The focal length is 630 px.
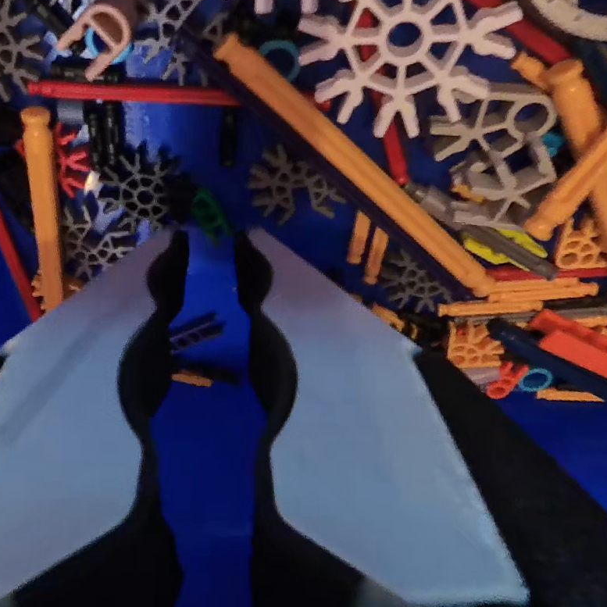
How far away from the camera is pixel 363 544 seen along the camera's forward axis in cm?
6.9

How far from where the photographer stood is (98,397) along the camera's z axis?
3.27 inches

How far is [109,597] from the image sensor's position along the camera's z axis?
68mm

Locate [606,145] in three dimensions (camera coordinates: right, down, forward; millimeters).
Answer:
(55, -29, 127)

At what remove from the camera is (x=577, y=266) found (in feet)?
0.522

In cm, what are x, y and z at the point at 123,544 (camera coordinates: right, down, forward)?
(-2.0, 2.6, 6.6)

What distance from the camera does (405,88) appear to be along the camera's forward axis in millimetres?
122

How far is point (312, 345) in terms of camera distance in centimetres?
9.8

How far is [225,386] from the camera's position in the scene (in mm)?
192

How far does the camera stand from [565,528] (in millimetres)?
74

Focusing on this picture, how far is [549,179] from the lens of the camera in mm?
136

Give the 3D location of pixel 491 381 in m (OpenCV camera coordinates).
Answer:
(0.049, 0.022, 0.183)
